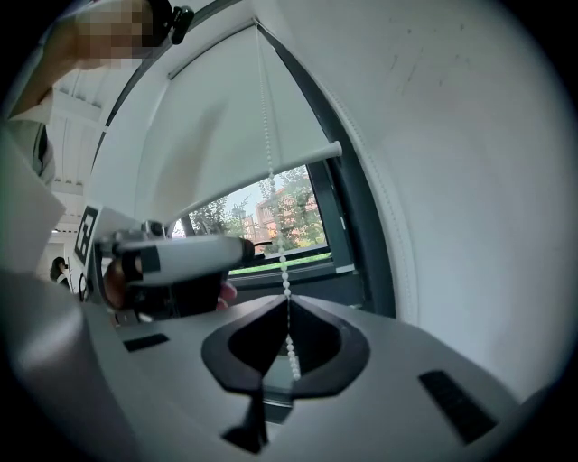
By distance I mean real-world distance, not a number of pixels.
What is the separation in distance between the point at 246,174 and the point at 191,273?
0.197 metres

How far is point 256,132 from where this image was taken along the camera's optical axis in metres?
0.231

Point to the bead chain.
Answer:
(272,172)

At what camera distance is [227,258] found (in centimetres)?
9.1

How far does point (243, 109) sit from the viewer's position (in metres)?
0.247

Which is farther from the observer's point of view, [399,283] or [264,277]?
[264,277]

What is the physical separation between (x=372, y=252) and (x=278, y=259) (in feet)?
1.267

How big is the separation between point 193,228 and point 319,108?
0.712 m

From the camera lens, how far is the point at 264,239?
1.729ft

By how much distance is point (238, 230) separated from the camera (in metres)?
0.561

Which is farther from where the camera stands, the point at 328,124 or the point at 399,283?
the point at 328,124

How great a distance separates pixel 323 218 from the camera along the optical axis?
237 millimetres

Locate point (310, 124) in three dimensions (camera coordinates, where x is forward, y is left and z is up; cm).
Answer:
(20.3, -3.6, 18.2)

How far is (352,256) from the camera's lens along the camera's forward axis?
0.222m

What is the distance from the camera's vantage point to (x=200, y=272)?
0.269 feet

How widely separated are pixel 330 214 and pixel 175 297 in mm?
246

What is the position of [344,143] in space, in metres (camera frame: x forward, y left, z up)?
(0.196, -0.091, 0.141)

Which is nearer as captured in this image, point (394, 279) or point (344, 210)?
point (394, 279)
